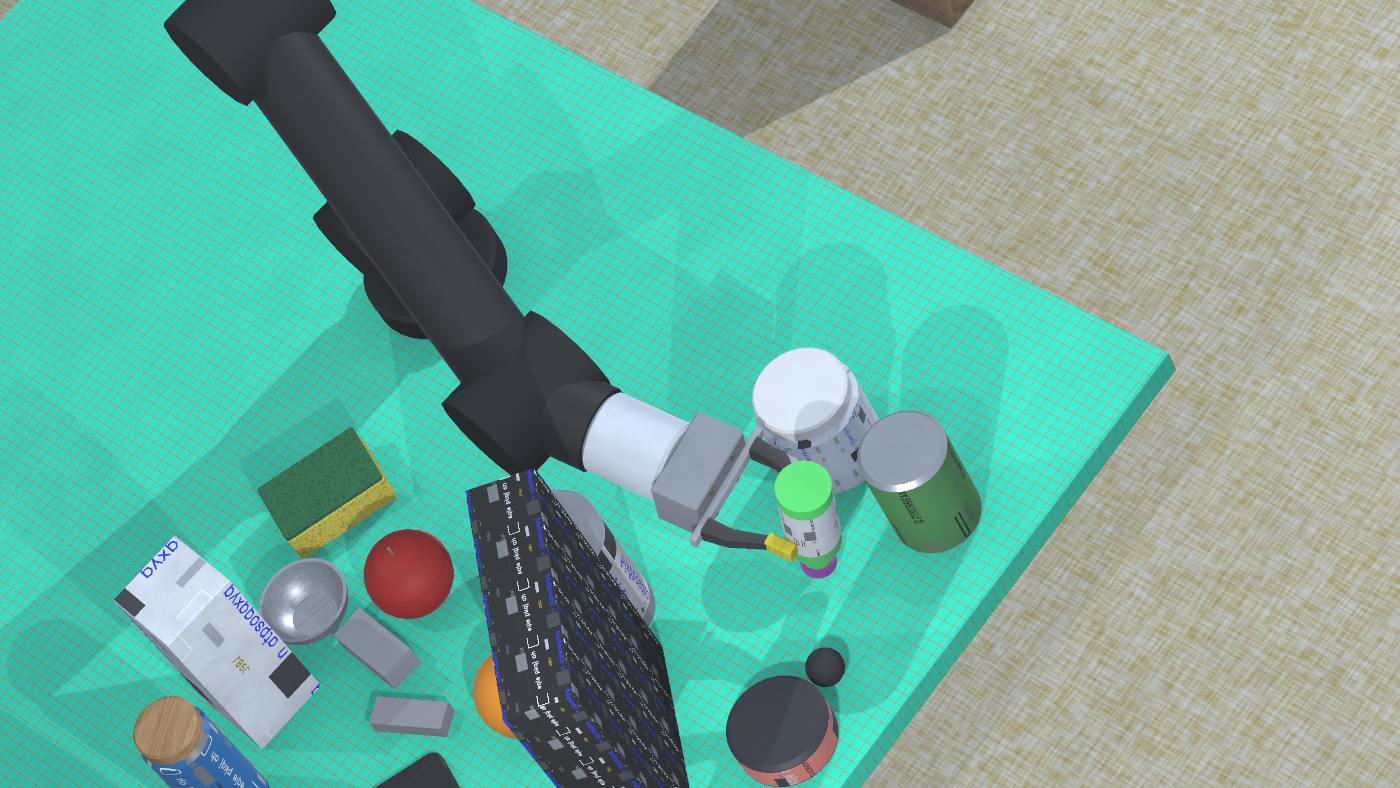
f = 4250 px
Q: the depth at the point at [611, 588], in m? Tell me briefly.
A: 3.34 m or so.
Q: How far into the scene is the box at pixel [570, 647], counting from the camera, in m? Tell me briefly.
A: Roughly 3.14 m.
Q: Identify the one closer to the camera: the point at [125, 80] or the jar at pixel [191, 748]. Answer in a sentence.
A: I'd say the jar at pixel [191, 748].
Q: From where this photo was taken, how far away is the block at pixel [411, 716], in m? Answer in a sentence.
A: The camera is 3.48 m from the block at pixel [411, 716].
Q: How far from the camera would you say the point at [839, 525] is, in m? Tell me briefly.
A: About 3.36 m.
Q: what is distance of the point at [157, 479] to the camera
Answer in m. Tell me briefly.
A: Around 3.72 m.
